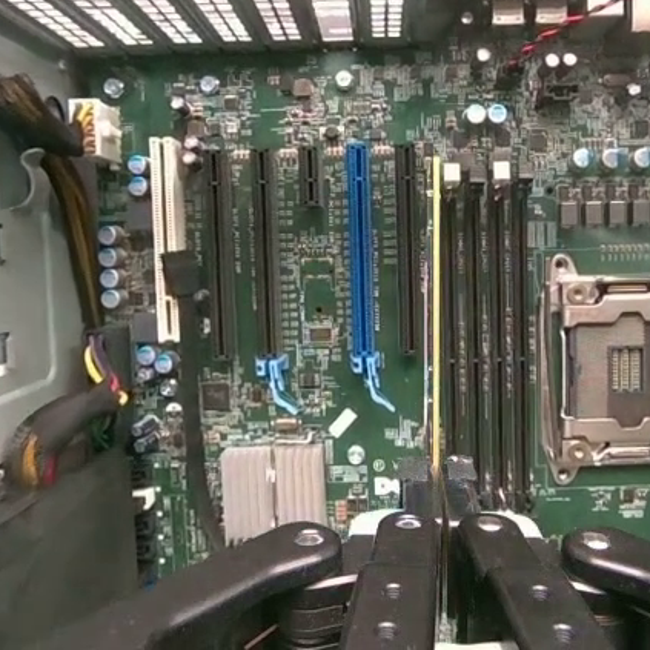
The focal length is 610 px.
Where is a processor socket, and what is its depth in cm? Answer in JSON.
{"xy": [627, 338], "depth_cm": 26.6}
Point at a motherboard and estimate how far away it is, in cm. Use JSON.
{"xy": [467, 234], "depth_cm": 26.4}
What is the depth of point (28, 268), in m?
0.226
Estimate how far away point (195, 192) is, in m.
0.265
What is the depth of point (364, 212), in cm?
25.8
